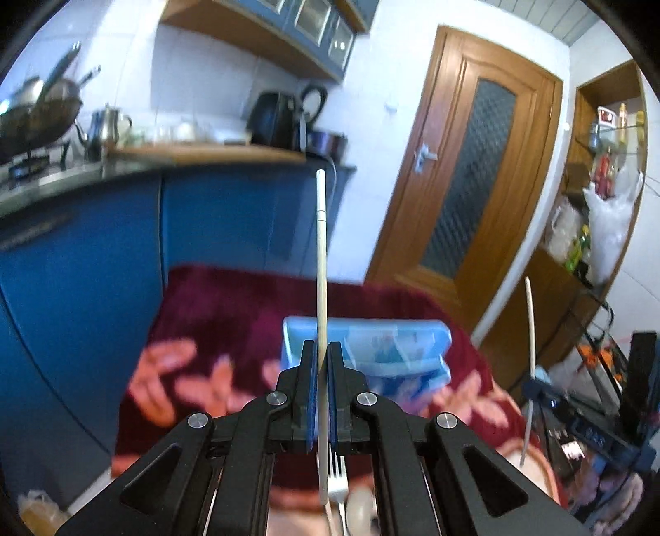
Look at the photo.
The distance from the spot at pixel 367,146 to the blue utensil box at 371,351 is 1.413 metres.
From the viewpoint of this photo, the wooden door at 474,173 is 1.167 metres away.
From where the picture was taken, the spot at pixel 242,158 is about 0.569 metres away.
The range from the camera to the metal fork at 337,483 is 0.192 metres.
